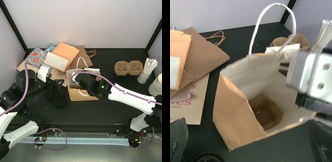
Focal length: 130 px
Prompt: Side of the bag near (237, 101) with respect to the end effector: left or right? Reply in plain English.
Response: With the gripper as reference, the bag near (237, 101) sits to the left.

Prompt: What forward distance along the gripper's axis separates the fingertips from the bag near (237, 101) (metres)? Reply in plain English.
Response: Along where the gripper points, the separation between its tips and the bag near (237, 101) is 0.11 m.

